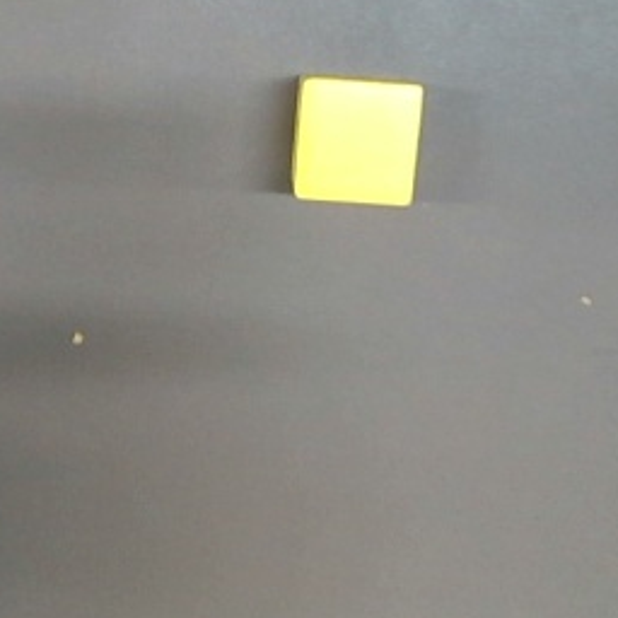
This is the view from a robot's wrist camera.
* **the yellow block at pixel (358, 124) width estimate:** 5 centimetres
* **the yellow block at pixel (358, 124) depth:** 37 centimetres
